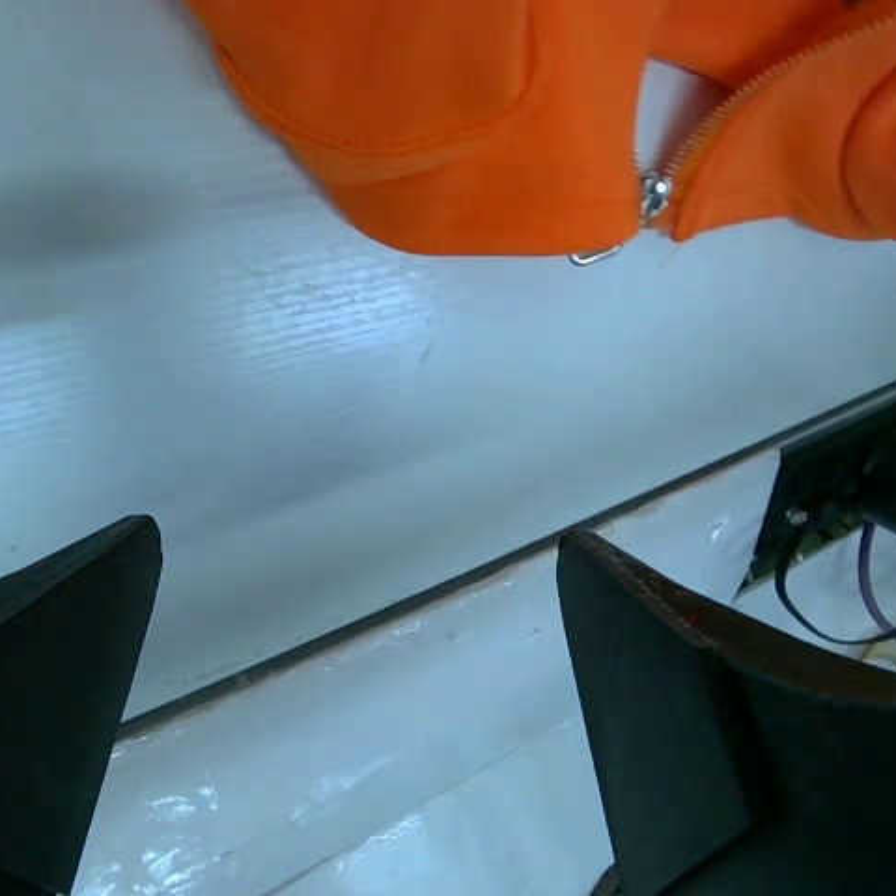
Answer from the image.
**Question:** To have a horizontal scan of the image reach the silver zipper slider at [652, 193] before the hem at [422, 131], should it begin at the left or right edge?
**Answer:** Right

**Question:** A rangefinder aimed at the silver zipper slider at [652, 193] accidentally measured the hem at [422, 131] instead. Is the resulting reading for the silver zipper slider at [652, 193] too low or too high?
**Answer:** Too low

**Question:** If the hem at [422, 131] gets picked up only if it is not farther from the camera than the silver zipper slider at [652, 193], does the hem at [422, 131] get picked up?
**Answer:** Yes

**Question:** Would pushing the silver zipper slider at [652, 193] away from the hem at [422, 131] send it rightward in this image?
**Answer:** Yes

